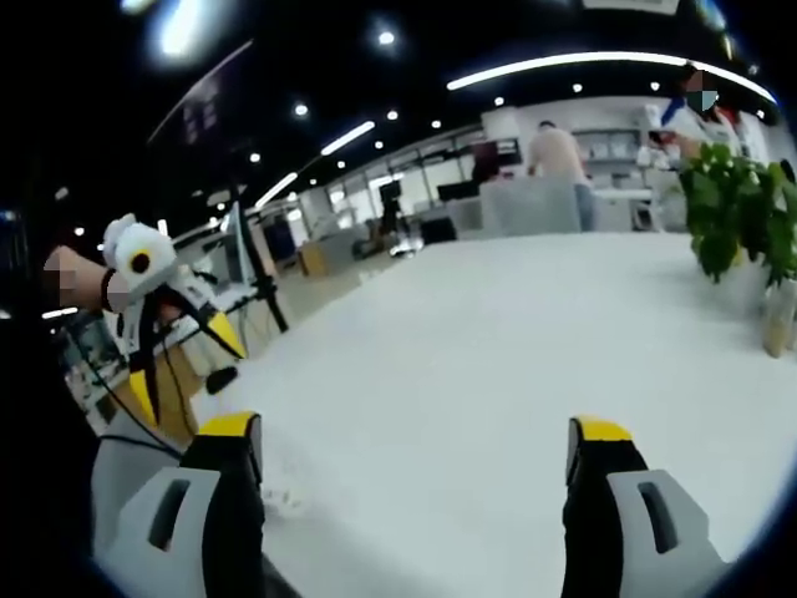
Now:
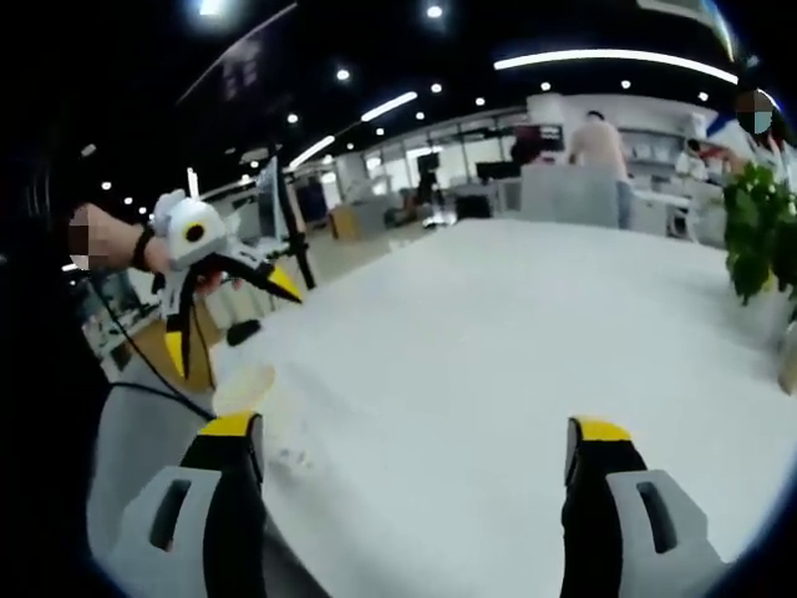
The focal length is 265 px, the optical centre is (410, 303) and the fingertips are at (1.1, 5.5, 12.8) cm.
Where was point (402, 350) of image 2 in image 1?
[376, 382]
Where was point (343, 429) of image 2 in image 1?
[325, 465]
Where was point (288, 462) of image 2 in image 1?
[274, 502]
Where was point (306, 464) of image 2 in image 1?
[293, 503]
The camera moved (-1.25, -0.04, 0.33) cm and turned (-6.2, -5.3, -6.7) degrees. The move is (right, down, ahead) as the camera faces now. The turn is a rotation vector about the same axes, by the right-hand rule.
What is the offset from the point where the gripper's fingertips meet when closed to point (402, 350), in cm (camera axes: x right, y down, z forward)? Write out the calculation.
Same point in image 1: (376, 382)
Lens distortion: small
Corrected for the turn = (376, 382) rotated by (6.2, 5.3, 6.7) degrees = (394, 348)
Parallax in x = 394 - 402 = -8 px, too small to triangulate
Estimated depth ~ 38.9 cm
Right of the camera ~ -1.2 cm
Down from the camera ~ 7.1 cm
From the fingertips = (right, down, depth) - fingertips = (-1.2, 7.1, 38.9) - (1.1, 5.5, 12.8) = (-2.3, 1.6, 26.1) cm
Would closing now pinch that exact spot? no
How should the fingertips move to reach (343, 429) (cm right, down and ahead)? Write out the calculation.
Same point in image 1: (325, 465)
Lens distortion: too large to triangulate
Estimated depth ~ 27.0 cm
Right of the camera ~ -7.7 cm
Down from the camera ~ 14.4 cm
From the fingertips = (right, down, depth) - fingertips = (-7.7, 14.4, 27.0) - (1.1, 5.5, 12.8) = (-8.8, 8.9, 14.2) cm
Would closing now pinch that exact spot? no
